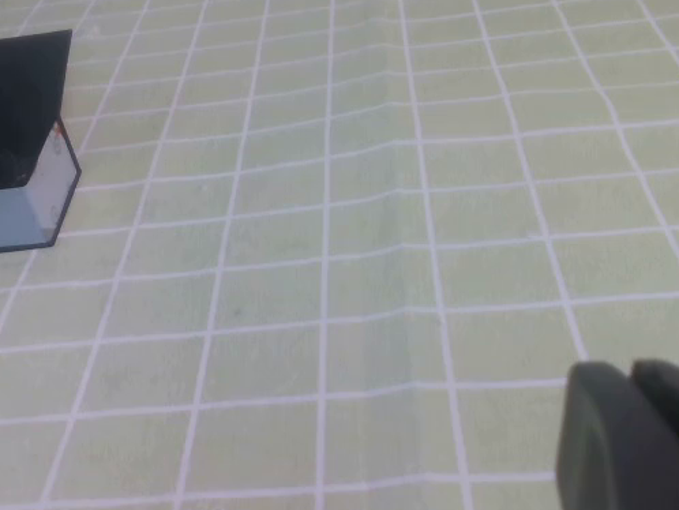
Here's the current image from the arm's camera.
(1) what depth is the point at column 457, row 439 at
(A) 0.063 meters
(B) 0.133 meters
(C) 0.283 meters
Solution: (C) 0.283 meters
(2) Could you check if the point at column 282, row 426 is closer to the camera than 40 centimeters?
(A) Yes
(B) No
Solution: (A) Yes
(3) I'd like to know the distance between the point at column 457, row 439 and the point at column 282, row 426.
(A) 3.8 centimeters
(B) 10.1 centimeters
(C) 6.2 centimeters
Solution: (C) 6.2 centimeters
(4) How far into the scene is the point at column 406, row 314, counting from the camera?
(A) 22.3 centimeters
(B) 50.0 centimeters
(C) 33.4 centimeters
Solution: (C) 33.4 centimeters
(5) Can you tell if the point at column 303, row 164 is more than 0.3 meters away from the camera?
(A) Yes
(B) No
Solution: (A) Yes
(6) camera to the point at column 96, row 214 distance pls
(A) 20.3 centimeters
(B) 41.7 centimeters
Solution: (B) 41.7 centimeters
